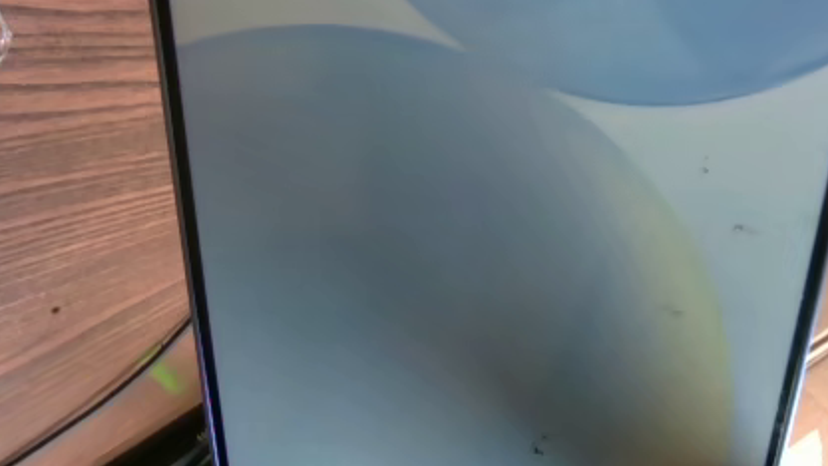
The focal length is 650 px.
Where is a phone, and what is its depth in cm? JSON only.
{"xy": [510, 150], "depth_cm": 6.9}
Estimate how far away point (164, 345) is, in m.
0.36
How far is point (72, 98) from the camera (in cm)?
18.1
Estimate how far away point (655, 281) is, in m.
0.07
